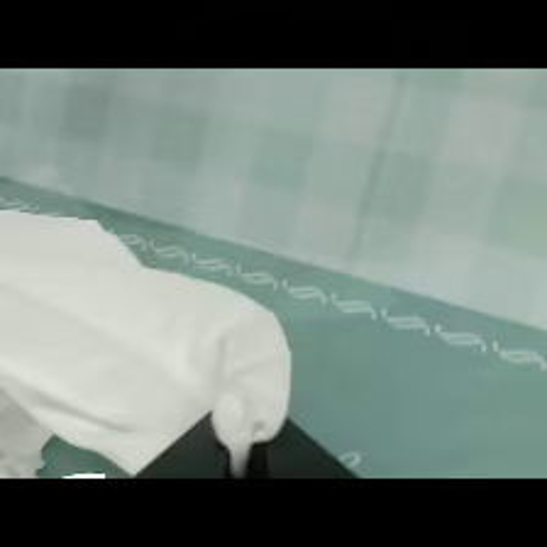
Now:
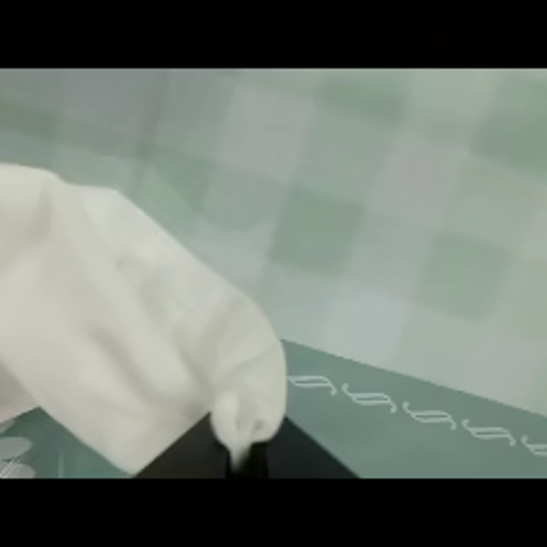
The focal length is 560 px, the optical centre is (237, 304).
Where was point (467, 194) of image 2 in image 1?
out of view
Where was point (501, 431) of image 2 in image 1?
out of view
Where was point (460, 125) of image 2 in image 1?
out of view
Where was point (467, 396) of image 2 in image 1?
out of view
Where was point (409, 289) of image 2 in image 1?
out of view
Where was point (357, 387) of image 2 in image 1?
out of view
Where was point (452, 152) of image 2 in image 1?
out of view
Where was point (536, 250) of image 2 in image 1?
out of view
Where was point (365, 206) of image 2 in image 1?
out of view
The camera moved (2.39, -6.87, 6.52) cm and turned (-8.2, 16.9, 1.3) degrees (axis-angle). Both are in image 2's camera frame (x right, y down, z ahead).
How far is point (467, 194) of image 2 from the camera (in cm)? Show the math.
Match in image 1: out of view, so can't triangulate
Depth ≈ 27.9 cm
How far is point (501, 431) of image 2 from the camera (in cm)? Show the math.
Match in image 1: out of view, so can't triangulate
Depth ≈ 31.6 cm
